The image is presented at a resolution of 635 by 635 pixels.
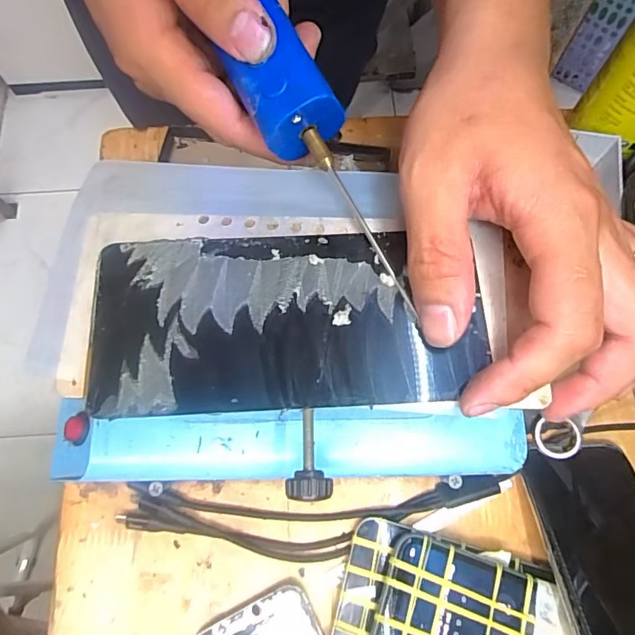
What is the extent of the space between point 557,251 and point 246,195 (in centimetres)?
12.8

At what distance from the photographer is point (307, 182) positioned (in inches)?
8.48

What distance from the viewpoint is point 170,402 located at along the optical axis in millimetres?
178

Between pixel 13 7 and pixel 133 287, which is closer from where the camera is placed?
pixel 133 287

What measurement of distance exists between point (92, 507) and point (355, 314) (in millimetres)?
219

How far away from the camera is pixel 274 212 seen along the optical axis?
8.15 inches

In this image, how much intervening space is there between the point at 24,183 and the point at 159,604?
1.181 meters

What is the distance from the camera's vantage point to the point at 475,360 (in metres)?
0.184

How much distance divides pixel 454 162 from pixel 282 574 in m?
0.244

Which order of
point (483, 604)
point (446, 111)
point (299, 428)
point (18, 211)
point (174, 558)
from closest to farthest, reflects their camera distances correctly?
point (446, 111), point (299, 428), point (483, 604), point (174, 558), point (18, 211)

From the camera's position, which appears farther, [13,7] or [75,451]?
[13,7]

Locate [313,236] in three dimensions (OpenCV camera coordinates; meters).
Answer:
(-0.002, -0.034, 0.200)

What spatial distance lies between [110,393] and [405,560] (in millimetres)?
185

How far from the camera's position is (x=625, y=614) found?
27.8 centimetres

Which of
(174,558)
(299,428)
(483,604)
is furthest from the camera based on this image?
(174,558)

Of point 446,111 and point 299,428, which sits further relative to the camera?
point 299,428

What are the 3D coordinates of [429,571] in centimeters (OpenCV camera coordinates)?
(6.1, 13.9, 26.0)

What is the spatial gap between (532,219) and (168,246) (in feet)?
0.462

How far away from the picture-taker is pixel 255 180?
217 millimetres

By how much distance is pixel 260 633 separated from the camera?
26.4cm

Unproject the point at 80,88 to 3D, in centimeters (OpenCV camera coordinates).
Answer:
(-61.0, -58.9, 122.1)

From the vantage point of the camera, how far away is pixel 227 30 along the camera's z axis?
0.188 meters

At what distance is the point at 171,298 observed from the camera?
0.626 feet
